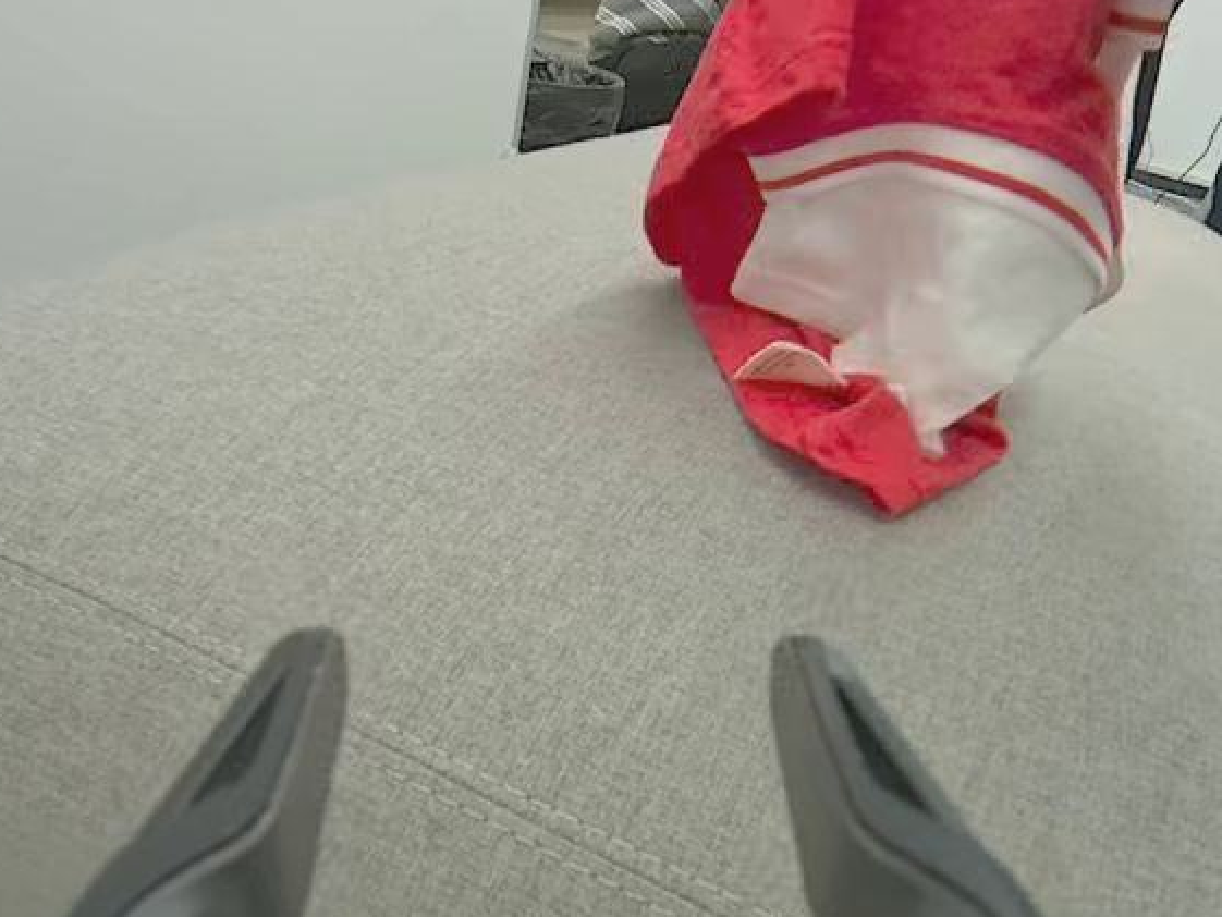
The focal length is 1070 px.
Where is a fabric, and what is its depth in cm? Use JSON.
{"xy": [878, 216], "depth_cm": 31.1}
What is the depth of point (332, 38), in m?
0.88
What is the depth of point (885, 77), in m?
0.31
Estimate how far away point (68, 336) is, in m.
0.34
